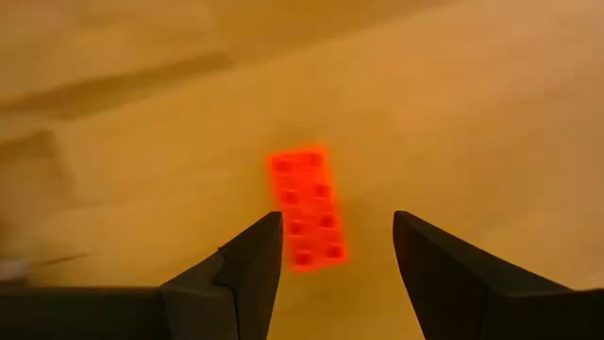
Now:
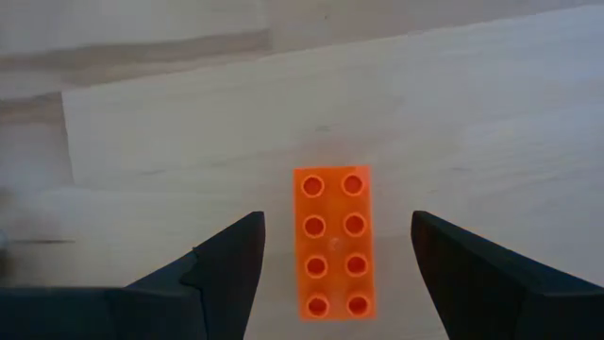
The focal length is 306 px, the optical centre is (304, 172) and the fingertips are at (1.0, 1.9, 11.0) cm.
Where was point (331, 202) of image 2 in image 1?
[299, 176]
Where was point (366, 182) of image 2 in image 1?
[325, 158]
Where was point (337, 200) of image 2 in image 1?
[303, 173]
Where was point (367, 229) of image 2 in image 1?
[332, 193]
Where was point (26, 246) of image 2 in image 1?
[46, 266]
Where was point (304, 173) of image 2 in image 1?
[274, 158]
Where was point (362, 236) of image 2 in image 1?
[327, 196]
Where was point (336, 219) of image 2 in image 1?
[305, 188]
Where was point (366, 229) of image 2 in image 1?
[331, 193]
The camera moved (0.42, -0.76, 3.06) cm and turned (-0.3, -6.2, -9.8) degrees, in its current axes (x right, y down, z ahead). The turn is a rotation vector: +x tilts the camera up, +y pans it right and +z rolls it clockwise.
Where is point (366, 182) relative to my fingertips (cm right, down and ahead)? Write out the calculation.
Same point in image 1: (325, 158)
Lens distortion: small
With the camera's turn undone = (325, 158) rotated by (0.3, 6.2, 9.8) degrees = (361, 163)
Shift in y = 163 − 182 = -19 px
Pixels from centre = 163 − 172 = -9 px
Depth = (focal length × move down − pixels from centre × move ahead) ÷ shift = (306 × (-0.76) − (-9) × 3.06) ÷ (-19) = (-232.56 − (-27.54)) ÷ (-19) = -205.02 ÷ (-19) = 10.8 cm
Right of the camera = (x − centre x) × depth ÷ focal length = (366 − 304) × 10.8 ÷ 306 = 2.2 cm
Down from the camera = (y − centre y) × depth ÷ focal length = (182 − 172) × 10.8 ÷ 306 = 0.4 cm
From the fingertips = (right, down, depth) − fingertips = (2.2, 0.4, 10.8) − (1.0, 1.9, 11.0) = (1.2, -1.5, -0.2) cm
Would closing now pinch that exact spot? maybe
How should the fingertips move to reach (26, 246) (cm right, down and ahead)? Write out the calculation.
Same point in image 1: (46, 266)
Lens distortion: small
With the camera's turn undone = (46, 266) rotated by (0.3, 6.2, 9.8) degrees = (88, 218)
Shift in x = 88 − 26 = 62 px
Pixels from centre = 88 − 304 = -216 px
Depth = (focal length × move right − pixels from centre × move ahead) ÷ shift = (306 × 0.42 − (-216) × 3.06) ÷ 62 = (128.52 − (-660.96)) ÷ 62 = 789.48 ÷ 62 = 12.7 cm
Right of the camera ≈ -11.7 cm
Down from the camera ≈ 3.1 cm
From the fingertips = (right, down, depth) − fingertips = (-11.7, 3.1, 12.7) − (1.0, 1.9, 11.0) = (-12.7, 1.2, 1.7) cm
Would closing now pinch that exact spot? no
